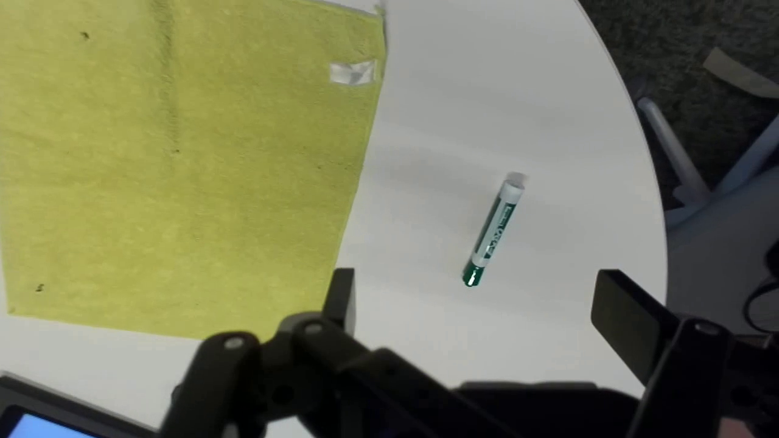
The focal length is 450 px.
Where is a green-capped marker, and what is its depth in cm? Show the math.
Location: (494, 230)
Edge pixels: (467, 287), (519, 172)
Apparent span = sqrt((519 - 467)^2 + (287 - 172)^2) = 126 px
Real span ≈ 13.4 cm
Distance = focal length * real span / apparent span = 450 * 13.4 / 126 = 47.9 cm
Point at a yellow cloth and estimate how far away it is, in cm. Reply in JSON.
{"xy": [182, 182], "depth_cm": 40.8}
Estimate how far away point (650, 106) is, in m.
1.08
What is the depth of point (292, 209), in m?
0.43
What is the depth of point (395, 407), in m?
0.08
